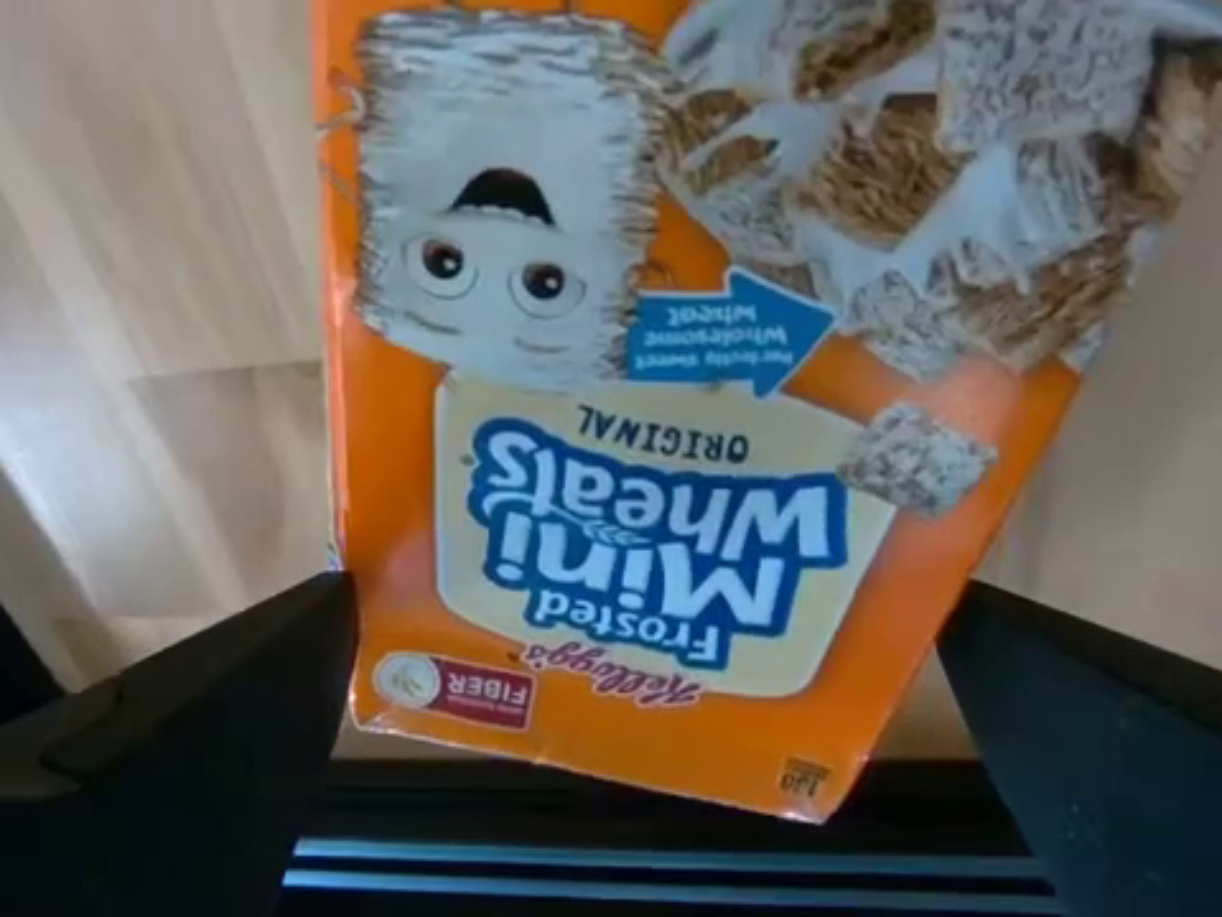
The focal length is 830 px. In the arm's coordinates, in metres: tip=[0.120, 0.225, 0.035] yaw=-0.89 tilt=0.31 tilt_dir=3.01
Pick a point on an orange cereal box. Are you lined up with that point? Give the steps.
Orange cereal box: pixel (742, 238)
Going straight down, the gripper lands at: (653, 609)
Gap right in the picture ~ 0.007 m
Gap up in the picture ~ 0.053 m
Picture right, in the arm's axes = (cos(yaw), sin(yaw)) = (cos(-0.89), sin(-0.89)) = (0.629, -0.777)
Picture up, in the arm's axes = (-sin(yaw), cos(yaw)) = (0.777, 0.629)
Move = gap right * picture right + gap up * picture up = 0.007 * (0.629, -0.777) + 0.053 * (0.777, 0.629) = (0.046, 0.028) m
Goal = tip + move = (0.120, 0.225) + (0.046, 0.028) = (0.166, 0.253) m
Length of the move = sqrt(0.046**2 + 0.028**2) = 0.054 m
Lined up (within 0.02 m)? 0.054 >= 0.02, so no
